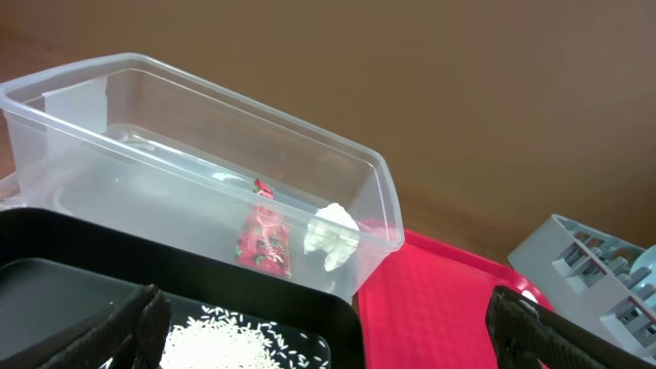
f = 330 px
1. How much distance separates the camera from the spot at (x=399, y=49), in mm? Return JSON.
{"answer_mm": 534}
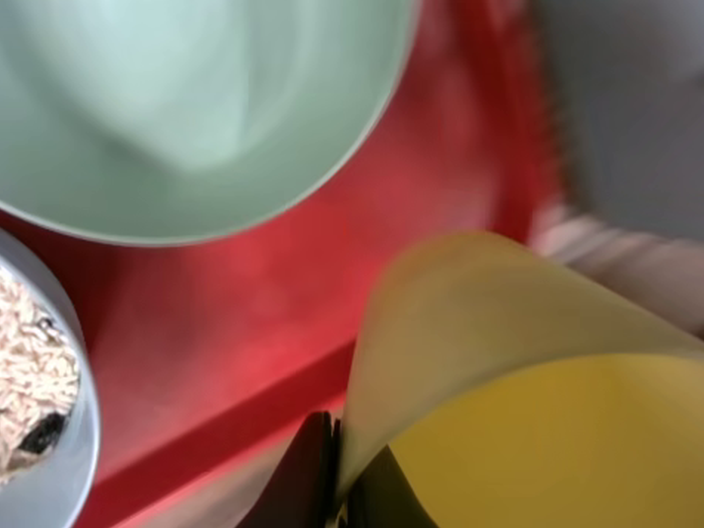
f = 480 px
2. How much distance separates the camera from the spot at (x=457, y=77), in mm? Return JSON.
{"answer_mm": 174}
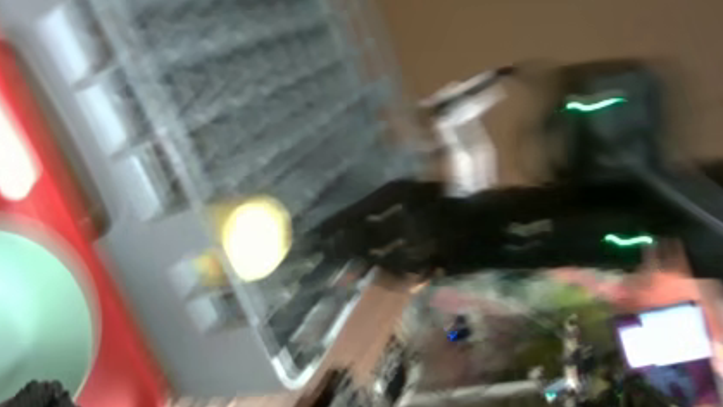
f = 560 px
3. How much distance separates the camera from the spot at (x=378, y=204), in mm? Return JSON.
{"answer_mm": 381}
